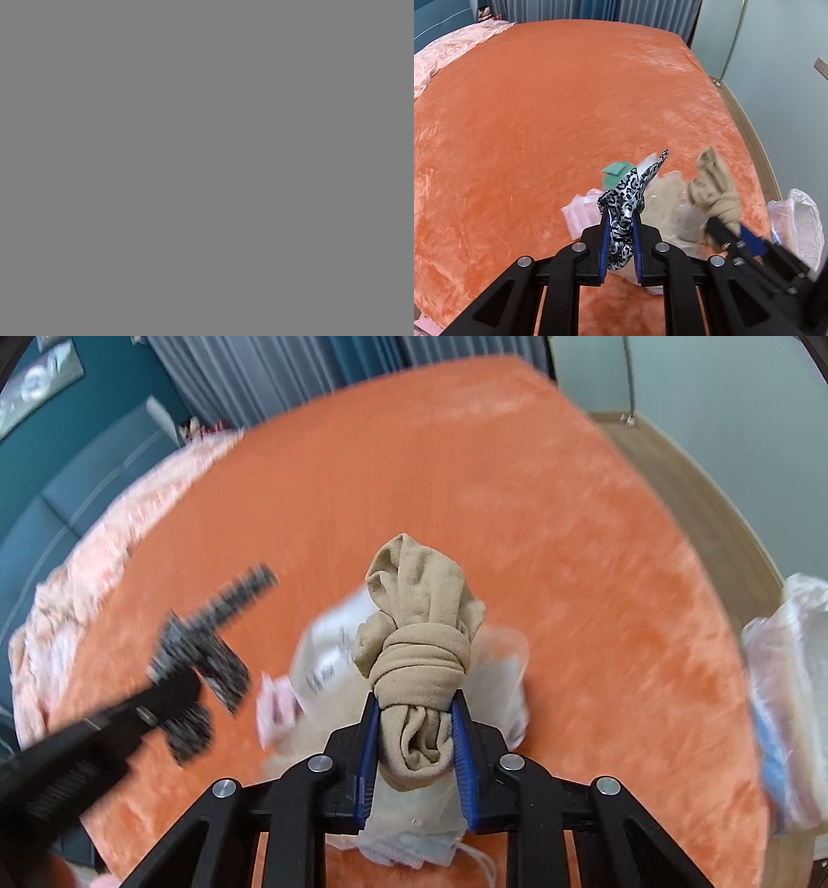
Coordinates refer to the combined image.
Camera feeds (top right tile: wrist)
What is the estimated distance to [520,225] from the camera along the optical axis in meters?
0.228

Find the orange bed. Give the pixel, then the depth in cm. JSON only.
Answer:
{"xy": [531, 107], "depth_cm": 37.3}

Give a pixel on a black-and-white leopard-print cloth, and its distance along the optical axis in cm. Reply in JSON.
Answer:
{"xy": [629, 192], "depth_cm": 11.8}

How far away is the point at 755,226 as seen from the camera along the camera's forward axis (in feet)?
0.889

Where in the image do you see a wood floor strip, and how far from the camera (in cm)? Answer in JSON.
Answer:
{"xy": [750, 139], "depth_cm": 121.9}

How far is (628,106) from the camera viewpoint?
0.412m

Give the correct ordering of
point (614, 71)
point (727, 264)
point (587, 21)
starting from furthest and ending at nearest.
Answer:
point (587, 21) > point (614, 71) > point (727, 264)

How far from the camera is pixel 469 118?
33.4cm

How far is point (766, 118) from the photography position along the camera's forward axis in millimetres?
1051

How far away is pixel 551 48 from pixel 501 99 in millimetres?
397

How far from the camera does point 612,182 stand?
254mm

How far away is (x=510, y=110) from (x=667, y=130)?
1.238 feet

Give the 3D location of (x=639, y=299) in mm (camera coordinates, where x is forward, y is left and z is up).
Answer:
(193, -25, -176)

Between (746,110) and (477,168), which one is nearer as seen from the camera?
(477,168)

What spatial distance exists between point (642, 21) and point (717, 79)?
1096 mm

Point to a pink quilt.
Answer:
(430, 63)

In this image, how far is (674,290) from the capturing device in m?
0.051

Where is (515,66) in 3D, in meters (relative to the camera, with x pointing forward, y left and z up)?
(0.495, 0.383, 0.367)

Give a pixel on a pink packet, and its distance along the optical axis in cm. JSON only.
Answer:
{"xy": [582, 213], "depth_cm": 22.1}

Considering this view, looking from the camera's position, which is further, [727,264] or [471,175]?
[471,175]

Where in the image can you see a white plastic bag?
[798,218]

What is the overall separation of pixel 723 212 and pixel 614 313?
7.25 inches

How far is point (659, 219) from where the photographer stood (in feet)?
0.759
